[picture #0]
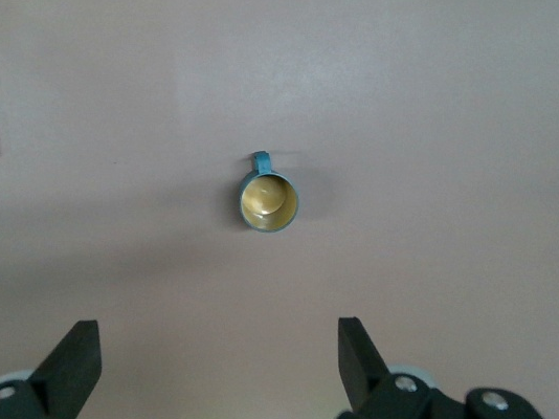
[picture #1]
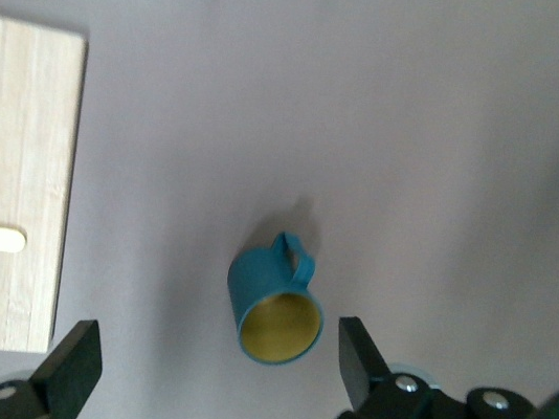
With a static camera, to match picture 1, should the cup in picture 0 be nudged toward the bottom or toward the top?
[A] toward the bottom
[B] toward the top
A

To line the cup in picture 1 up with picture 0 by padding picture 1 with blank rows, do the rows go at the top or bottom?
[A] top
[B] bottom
B

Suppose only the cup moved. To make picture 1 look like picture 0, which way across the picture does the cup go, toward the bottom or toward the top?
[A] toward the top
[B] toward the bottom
A

